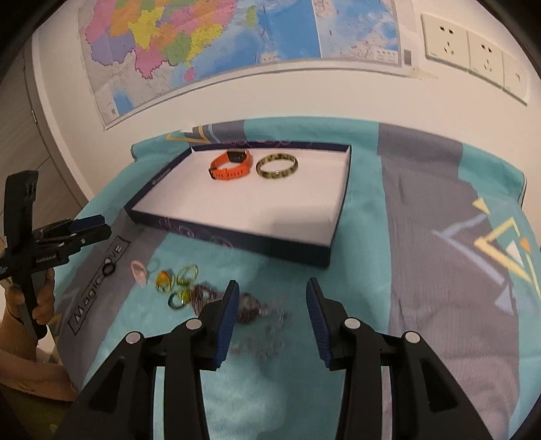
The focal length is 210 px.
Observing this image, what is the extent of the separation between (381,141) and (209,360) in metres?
0.37

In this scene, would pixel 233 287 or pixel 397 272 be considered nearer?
pixel 233 287

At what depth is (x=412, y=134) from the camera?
26.3 cm

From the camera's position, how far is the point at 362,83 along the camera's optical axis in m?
0.25

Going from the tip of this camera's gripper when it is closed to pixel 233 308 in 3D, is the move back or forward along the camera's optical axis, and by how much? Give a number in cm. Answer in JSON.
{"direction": "back", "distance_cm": 3.1}

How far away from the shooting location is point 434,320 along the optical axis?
11.7 cm

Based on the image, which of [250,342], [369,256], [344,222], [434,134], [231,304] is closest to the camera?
[231,304]

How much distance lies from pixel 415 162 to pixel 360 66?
18.9 cm

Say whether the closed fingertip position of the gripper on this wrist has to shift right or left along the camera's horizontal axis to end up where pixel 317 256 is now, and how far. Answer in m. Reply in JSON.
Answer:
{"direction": "right", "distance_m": 0.036}

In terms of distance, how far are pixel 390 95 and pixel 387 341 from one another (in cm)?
35.9

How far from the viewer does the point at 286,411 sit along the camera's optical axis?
10.0cm

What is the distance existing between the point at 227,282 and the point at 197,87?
41.9 cm

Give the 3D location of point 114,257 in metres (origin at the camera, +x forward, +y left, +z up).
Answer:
(0.234, 0.226, -0.033)

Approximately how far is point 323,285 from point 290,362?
2.69 inches

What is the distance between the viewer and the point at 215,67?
0.997 feet

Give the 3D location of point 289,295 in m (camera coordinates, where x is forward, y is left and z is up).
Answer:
(0.164, -0.014, -0.050)

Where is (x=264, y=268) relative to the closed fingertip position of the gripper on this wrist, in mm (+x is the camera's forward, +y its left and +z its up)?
(56, 8, 5)

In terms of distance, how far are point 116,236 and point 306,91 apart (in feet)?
1.33

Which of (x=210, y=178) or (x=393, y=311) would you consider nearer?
(x=393, y=311)

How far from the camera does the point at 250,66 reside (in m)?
0.29

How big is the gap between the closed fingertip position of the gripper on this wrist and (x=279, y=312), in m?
0.04

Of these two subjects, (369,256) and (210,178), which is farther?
(210,178)

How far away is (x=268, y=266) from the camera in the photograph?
186 millimetres

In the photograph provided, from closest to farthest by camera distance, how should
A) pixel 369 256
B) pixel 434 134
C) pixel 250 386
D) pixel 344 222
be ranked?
pixel 250 386, pixel 369 256, pixel 344 222, pixel 434 134

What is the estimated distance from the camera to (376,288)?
0.15m

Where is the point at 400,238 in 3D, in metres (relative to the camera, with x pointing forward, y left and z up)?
(0.178, -0.128, -0.004)

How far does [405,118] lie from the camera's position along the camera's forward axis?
10.24 inches
